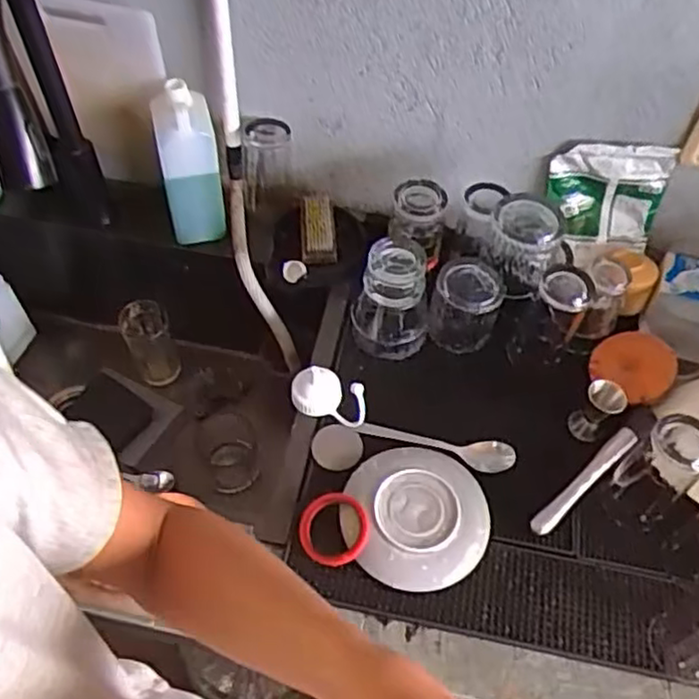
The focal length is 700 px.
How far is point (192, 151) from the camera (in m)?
0.89
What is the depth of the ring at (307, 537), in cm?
73.4
